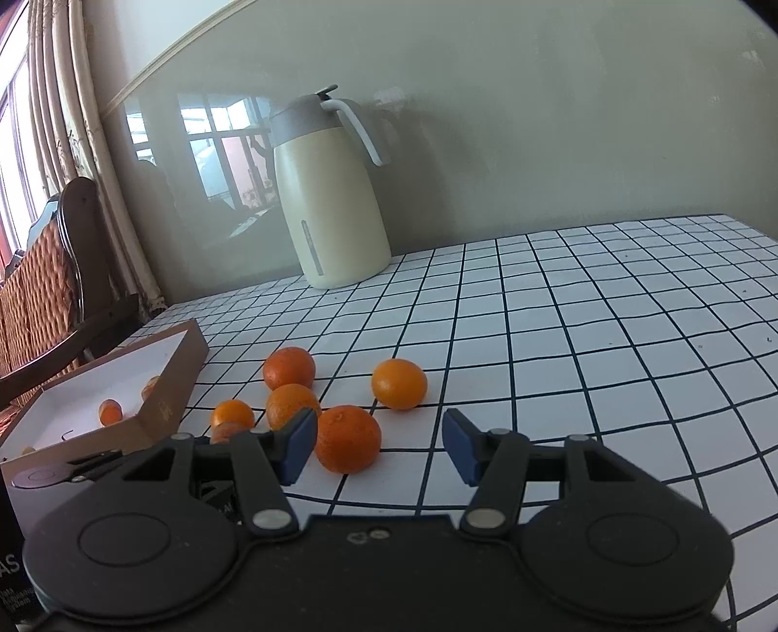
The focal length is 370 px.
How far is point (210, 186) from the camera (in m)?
0.622
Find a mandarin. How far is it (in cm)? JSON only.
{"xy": [236, 411], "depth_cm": 22.2}
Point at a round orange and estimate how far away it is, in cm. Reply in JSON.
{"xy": [349, 433], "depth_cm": 18.6}
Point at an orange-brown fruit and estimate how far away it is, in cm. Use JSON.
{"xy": [290, 365], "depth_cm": 27.0}
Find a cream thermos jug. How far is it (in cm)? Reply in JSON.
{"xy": [325, 189], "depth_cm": 43.8}
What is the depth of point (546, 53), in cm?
37.5
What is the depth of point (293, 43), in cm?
45.6
